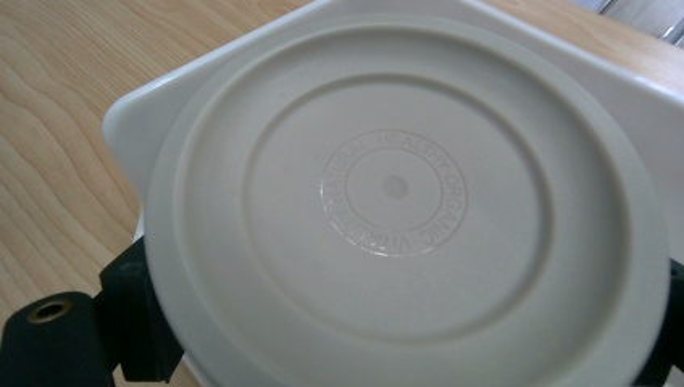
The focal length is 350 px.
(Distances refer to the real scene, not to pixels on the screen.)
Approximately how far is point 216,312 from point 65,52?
27.1 centimetres

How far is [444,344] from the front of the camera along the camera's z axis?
0.062 m

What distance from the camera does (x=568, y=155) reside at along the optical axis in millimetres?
79

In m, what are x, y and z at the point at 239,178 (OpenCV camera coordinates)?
(-0.022, -0.003, 0.077)

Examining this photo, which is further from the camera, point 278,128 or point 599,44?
point 599,44

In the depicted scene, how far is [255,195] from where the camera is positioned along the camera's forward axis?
76mm

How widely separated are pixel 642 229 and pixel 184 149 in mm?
93

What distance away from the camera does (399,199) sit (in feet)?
0.256

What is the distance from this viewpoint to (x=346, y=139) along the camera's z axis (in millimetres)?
84

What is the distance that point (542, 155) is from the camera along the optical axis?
0.081 m

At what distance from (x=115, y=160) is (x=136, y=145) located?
0.118 m

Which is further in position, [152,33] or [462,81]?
[152,33]

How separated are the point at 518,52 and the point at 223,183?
0.078 meters

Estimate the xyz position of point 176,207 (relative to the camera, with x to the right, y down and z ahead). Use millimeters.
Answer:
(-32, 3, 68)

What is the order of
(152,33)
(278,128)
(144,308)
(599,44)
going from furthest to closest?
(599,44) > (152,33) > (278,128) > (144,308)

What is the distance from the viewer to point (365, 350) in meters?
0.061

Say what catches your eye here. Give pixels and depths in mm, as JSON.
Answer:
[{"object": "round cream plate", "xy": [404, 218], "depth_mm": 76}]

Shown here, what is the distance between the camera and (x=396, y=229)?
75 millimetres
